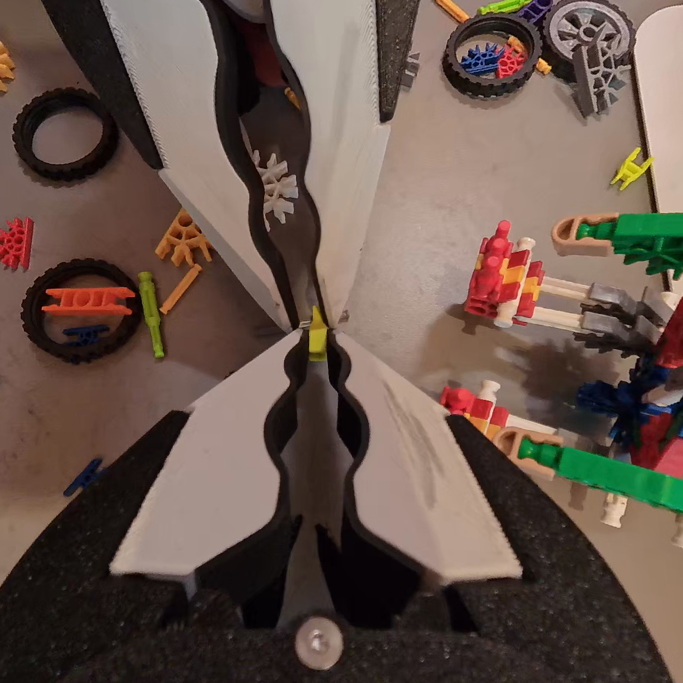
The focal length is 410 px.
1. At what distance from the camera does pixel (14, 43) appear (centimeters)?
Around 21.1 cm.
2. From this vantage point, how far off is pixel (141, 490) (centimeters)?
The depth is 7.2 cm.
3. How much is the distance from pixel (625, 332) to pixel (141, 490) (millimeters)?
159 mm or so.
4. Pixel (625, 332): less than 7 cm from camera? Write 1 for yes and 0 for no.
0
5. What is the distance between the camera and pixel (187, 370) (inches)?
The depth is 6.6 in.
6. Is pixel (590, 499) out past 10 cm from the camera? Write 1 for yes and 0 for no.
1
